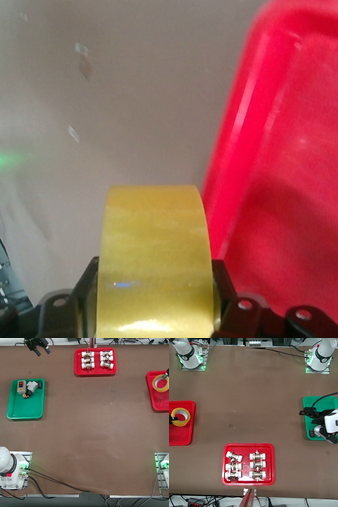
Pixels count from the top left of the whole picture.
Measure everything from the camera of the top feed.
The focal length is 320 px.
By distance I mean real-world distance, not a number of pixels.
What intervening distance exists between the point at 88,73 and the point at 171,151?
0.181 meters

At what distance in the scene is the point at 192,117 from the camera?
0.987 ft

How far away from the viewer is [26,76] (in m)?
0.599

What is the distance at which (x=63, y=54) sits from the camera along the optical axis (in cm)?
47.2

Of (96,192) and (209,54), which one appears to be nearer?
(209,54)

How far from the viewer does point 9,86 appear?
682 millimetres

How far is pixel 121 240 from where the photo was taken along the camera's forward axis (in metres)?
0.137

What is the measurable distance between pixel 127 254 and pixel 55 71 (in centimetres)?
44.4

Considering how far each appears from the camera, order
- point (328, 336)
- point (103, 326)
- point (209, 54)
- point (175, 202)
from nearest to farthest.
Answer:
1. point (328, 336)
2. point (103, 326)
3. point (175, 202)
4. point (209, 54)

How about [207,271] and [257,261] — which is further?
[257,261]

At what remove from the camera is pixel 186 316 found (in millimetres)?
125

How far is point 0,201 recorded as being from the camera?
0.940 meters

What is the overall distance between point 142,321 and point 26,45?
0.578m

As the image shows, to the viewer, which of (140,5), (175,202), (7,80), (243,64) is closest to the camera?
(175,202)

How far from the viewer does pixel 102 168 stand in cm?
45.3

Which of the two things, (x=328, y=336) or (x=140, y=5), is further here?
(x=140, y=5)

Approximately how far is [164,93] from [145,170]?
9.7cm

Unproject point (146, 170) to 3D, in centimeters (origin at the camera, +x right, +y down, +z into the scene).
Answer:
(-2.5, 0.2, 37.3)

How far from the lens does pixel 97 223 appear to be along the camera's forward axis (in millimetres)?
496

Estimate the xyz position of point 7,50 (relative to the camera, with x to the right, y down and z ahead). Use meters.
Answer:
(-0.329, -0.241, 0.652)

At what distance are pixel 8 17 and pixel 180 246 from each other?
650 mm

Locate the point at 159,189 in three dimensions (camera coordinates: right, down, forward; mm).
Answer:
(-5, 10, 165)

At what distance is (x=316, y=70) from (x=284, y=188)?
0.292ft
